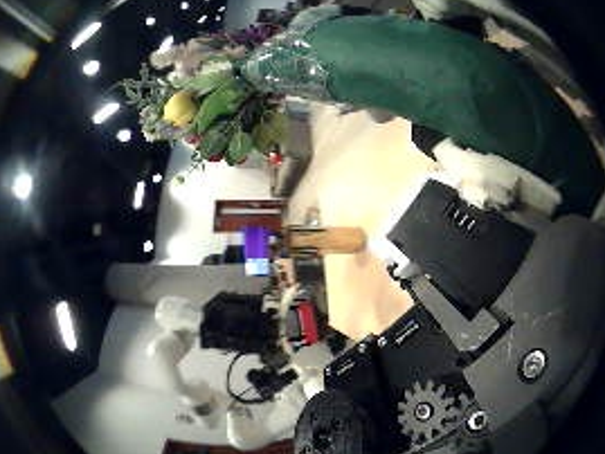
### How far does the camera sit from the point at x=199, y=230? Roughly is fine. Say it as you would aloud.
three hundred fifty-five centimetres

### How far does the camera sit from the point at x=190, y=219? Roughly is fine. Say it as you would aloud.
three hundred fifty-three centimetres

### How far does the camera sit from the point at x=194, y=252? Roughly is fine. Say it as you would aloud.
three hundred forty-two centimetres

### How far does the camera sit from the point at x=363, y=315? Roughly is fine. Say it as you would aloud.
fifty-nine centimetres

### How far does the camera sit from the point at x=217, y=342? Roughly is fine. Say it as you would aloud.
twenty-five centimetres

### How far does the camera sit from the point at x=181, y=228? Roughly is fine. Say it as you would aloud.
three hundred forty-two centimetres

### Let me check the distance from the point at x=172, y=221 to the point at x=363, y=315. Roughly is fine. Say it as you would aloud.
four hundred thirty-one centimetres

